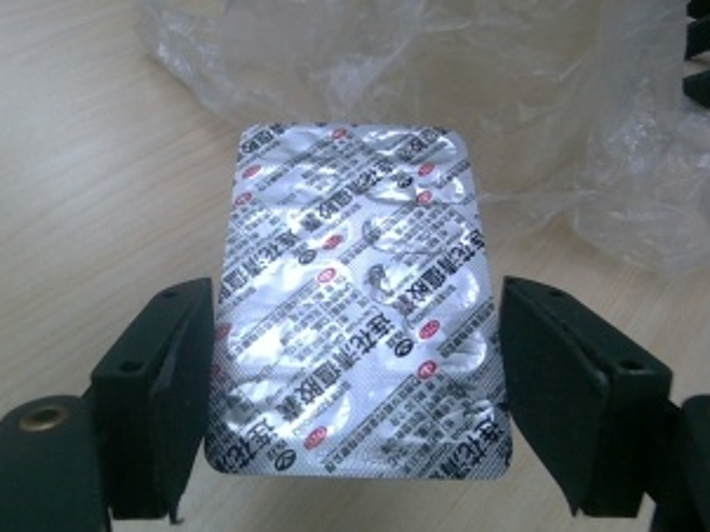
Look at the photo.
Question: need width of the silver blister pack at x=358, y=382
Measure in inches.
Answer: 2

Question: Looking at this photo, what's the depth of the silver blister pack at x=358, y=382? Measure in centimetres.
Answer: 9

